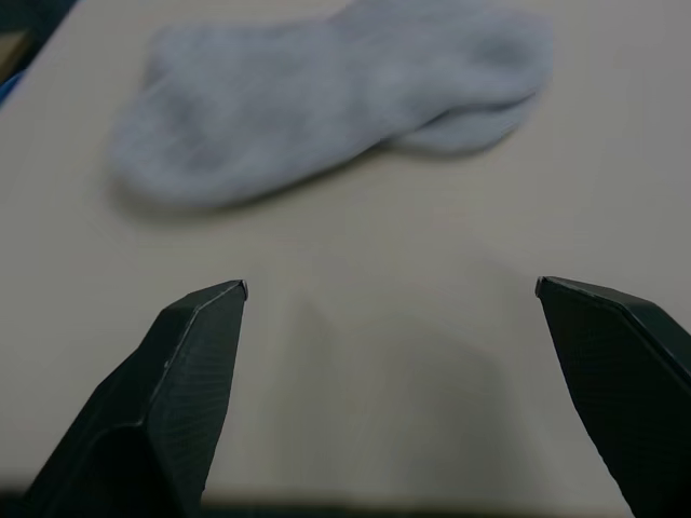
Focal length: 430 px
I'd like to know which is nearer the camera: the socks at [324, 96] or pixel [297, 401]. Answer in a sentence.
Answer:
It's pixel [297, 401].
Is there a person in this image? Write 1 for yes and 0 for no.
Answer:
0
